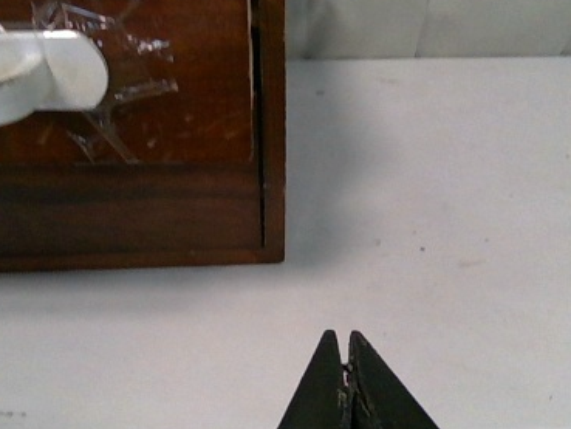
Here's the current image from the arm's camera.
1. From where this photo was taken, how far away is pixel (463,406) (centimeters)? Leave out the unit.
29.7
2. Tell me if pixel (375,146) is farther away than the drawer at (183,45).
yes
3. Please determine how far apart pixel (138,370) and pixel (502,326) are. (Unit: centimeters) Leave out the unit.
19.7
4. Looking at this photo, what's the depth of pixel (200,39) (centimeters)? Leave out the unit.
22.9
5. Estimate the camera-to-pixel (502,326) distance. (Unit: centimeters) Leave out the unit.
34.2
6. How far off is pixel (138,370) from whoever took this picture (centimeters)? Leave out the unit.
31.5
